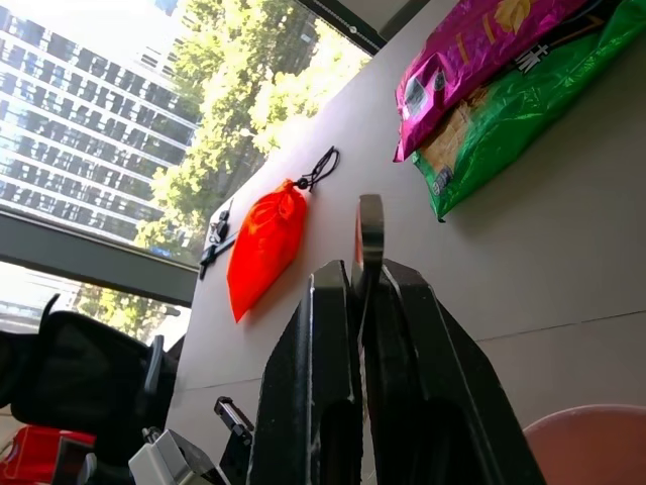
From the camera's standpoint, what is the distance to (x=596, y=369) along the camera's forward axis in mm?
211

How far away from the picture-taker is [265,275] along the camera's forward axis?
21.18 inches

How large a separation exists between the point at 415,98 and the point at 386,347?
1.062 feet

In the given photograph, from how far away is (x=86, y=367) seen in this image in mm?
989

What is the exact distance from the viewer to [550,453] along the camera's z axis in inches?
7.27

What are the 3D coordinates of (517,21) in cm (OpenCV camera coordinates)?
(13.2, -15.6, 27.3)

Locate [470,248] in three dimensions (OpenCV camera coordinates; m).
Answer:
(0.112, -0.001, 0.308)

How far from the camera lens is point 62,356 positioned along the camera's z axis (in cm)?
97.5

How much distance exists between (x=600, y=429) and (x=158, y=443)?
0.213 m

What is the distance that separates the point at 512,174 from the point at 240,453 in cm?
27.0

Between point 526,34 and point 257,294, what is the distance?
423 millimetres

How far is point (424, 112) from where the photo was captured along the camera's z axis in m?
0.328

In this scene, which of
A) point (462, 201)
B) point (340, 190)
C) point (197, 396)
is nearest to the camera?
point (462, 201)

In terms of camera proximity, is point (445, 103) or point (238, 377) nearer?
point (445, 103)

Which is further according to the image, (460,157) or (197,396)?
(197,396)

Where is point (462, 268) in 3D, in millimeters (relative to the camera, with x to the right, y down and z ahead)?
(106, 14, 308)

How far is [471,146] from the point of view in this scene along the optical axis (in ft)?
0.944

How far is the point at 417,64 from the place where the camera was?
14.62 inches

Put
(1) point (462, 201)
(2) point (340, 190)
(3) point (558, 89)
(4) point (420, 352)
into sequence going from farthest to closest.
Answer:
(2) point (340, 190)
(1) point (462, 201)
(3) point (558, 89)
(4) point (420, 352)

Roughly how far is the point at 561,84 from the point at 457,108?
0.073 metres

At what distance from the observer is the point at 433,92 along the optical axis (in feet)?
1.070

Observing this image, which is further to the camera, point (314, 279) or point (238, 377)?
point (238, 377)

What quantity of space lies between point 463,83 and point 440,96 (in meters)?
0.024
